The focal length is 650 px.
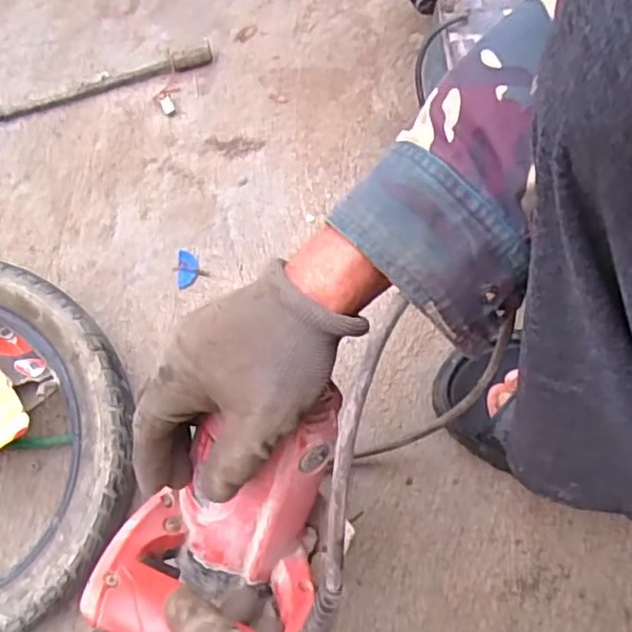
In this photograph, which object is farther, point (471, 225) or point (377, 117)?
point (377, 117)

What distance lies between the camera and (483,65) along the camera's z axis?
32.2 centimetres

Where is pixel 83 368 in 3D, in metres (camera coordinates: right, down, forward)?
(-0.194, 0.044, 0.521)

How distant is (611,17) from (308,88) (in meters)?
0.534

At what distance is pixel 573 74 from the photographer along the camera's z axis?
209 millimetres

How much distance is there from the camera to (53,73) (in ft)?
2.331

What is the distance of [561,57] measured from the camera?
0.708ft

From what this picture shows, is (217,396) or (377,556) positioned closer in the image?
(217,396)

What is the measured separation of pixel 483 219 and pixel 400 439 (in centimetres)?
28.4

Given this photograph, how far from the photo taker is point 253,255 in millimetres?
626

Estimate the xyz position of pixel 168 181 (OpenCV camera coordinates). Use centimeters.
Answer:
(-15.3, -13.8, 66.6)

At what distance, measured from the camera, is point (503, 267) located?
32.7cm

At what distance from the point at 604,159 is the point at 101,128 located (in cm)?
59.8

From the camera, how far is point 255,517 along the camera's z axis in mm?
379

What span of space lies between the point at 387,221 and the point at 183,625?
0.229 meters

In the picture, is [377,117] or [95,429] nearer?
[95,429]

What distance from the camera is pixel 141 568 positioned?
361 millimetres

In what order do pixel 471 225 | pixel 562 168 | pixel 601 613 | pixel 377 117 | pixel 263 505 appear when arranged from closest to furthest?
pixel 562 168 < pixel 471 225 < pixel 263 505 < pixel 601 613 < pixel 377 117

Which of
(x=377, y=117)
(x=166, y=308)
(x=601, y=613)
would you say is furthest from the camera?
(x=377, y=117)

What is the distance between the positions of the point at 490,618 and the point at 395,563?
0.267 ft

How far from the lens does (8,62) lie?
0.717 m

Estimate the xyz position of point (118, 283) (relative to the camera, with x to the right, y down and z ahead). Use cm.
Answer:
(-19.4, -3.2, 62.3)

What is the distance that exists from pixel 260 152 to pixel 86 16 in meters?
0.267
